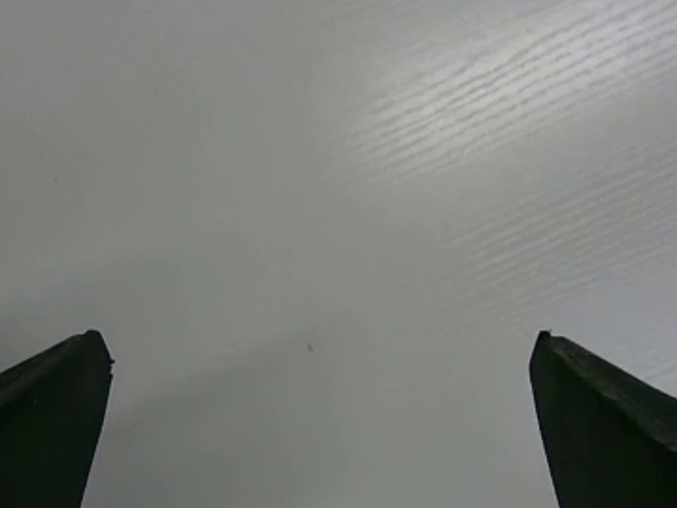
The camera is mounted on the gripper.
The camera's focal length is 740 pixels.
Q1. Q: distance between the spot at (36, 225) and the spot at (87, 304) in centimeters?
A1. 4.1

Q2. Q: distance between the spot at (187, 76) and the spot at (83, 452) in centimeters?
A2. 21.7

Q3. Q: distance between the spot at (29, 42) and the spot at (127, 286) in centimeters?
A3. 11.2

Q4. Is the spot at (127, 286) at less than 60 centimetres from the camera? Answer yes or no.
A4. Yes

Q5. The spot at (464, 408) is how far from the camera in centimeters?
A5. 34.0

Q6. how far away is the spot at (87, 304) from the camera in this shot
Give it in centimeters.
A6. 32.7

Q7. Compute the depth of the spot at (187, 76) in camera coordinates. Give it in centimeters.
A7. 32.2

Q8. How far away from the viewer does the spot at (36, 225) sit in centimeters?
A8. 32.4

